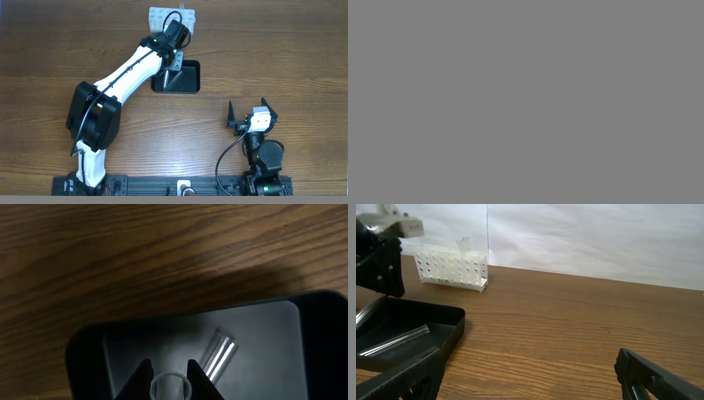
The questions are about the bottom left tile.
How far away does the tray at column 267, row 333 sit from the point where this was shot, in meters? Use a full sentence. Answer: From the viewpoint of this photo, the tray at column 267, row 333 is 0.174 meters away.
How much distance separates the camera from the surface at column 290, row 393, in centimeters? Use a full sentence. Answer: The surface at column 290, row 393 is at a depth of 17.7 centimeters.
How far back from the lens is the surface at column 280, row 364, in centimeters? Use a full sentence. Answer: The range from the camera to the surface at column 280, row 364 is 17.5 centimeters.
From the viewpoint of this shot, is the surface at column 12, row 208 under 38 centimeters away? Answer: yes
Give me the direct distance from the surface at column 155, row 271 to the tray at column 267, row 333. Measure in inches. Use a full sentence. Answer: The segment joining the surface at column 155, row 271 and the tray at column 267, row 333 has a length of 4.2 inches.
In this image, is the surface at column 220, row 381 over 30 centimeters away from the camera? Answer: no
